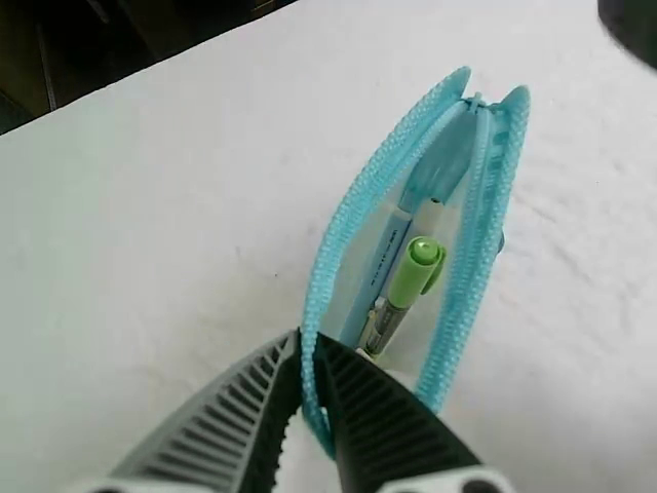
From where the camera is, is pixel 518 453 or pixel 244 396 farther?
pixel 518 453

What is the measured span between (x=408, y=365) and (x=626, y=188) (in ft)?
0.579

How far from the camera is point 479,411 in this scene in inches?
10.32

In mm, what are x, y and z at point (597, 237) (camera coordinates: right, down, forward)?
(171, -2, 286)

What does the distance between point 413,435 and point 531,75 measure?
30.8 cm

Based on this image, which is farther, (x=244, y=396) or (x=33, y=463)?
(x=33, y=463)

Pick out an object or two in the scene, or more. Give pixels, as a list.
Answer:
- green pen [416, 265]
- pale blue pen [382, 262]

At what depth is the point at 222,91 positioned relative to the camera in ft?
1.174

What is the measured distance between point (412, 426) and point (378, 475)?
0.043 feet

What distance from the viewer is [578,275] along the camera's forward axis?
0.921ft

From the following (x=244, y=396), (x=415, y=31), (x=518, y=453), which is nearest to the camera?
(x=244, y=396)

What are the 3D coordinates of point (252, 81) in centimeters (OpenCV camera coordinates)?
(-5.0, -12.1, 35.7)

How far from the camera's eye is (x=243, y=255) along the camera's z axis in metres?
0.320

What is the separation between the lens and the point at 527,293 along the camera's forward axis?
0.282 meters

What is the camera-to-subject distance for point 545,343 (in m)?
0.270

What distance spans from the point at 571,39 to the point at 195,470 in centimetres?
36.4

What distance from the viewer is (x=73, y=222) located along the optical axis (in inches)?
13.67

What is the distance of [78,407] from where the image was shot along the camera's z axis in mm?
306
